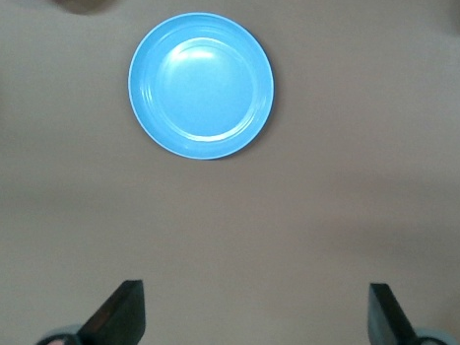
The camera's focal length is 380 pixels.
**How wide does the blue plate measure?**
about 20 cm

